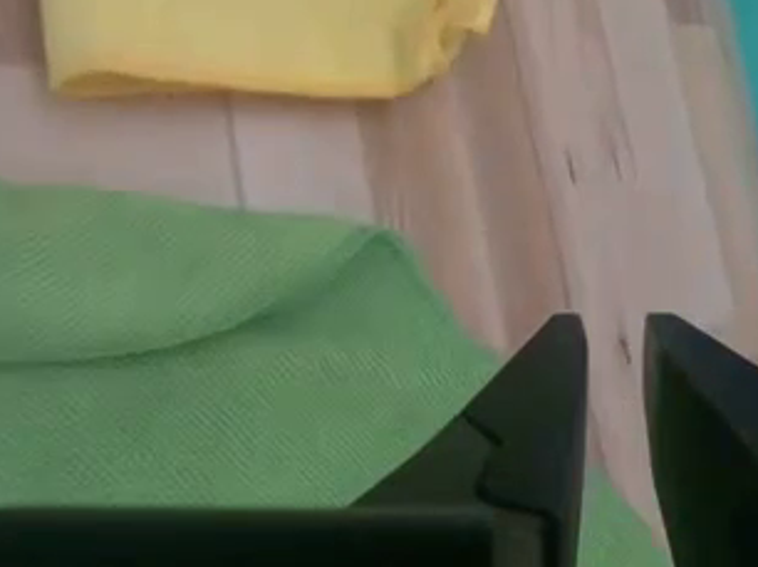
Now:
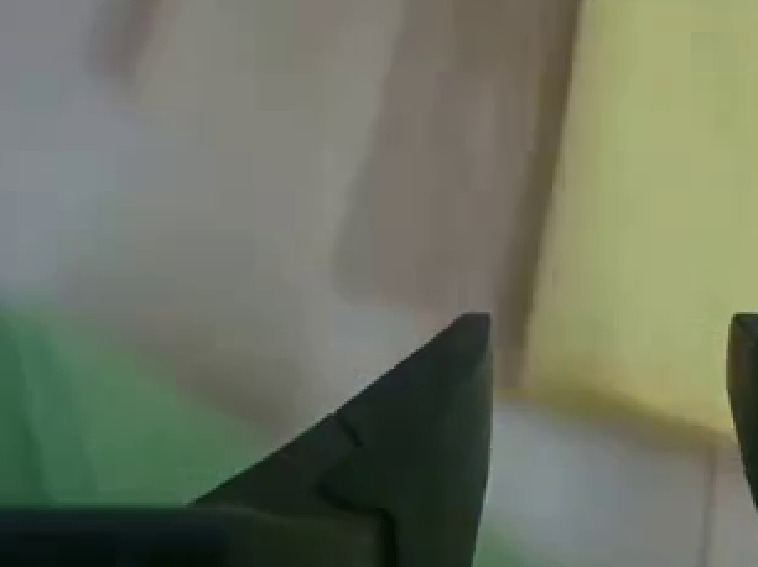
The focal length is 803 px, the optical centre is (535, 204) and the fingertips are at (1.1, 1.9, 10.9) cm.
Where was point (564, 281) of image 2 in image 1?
[61, 3]
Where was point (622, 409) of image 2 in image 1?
[142, 88]
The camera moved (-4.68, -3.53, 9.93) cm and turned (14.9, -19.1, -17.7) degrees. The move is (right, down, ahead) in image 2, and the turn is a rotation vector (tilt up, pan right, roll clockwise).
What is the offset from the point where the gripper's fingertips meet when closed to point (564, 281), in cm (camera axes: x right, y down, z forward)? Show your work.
Same point in image 1: (61, 3)
Lens distortion: small
Without the rotation = (61, 3) rotated by (-14.9, 19.1, 17.7) degrees = (421, 149)
Parallax in x = 421 − 564 = -143 px
Pixels from centre = 421 − 535 = -114 px
Depth = (focal length × move right − pixels from centre × move ahead) ÷ parallax = (803 × (-4.68) − (-114) × 9.93) ÷ (-143) = (-3758.04 − (-1132.02)) ÷ (-143) = -2626.02 ÷ (-143) = 18.4 cm
Right of the camera = (x − centre x) × depth ÷ focal length = (564 − 535) × 18.4 ÷ 803 = 0.7 cm
Down from the camera = (y − centre y) × depth ÷ focal length = (281 − 204) × 18.4 ÷ 803 = 1.8 cm
Offset = (right, down, depth) − fingertips = (0.7, 1.8, 18.4) − (1.1, 1.9, 10.9) = (-0.4, -0.1, 7.5) cm
Between the fingers? no
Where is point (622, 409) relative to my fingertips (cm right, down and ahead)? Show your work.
Same point in image 1: (142, 88)
Lens distortion: small
Without the rotation = (142, 88) rotated by (-14.9, 19.1, 17.7) degrees = (454, 234)
Parallax in y = 234 − 409 = -175 px
Pixels from centre = 234 − 204 = 30 px
Depth = (focal length × move down − pixels from centre × move ahead) ÷ parallax = (803 × (-3.53) − 30 × 9.93) ÷ (-175) = (-2834.59 − 297.9) ÷ (-175) = -3132.49 ÷ (-175) = 17.9 cm
Right of the camera = (x − centre x) × depth ÷ focal length = (622 − 535) × 17.9 ÷ 803 = 1.9 cm
Down from the camera = (y − centre y) × depth ÷ focal length = (409 − 204) × 17.9 ÷ 803 = 4.6 cm
Offset = (right, down, depth) − fingertips = (1.9, 4.6, 17.9) − (1.1, 1.9, 10.9) = (0.8, 2.7, 7.0) cm
Between the fingers? no
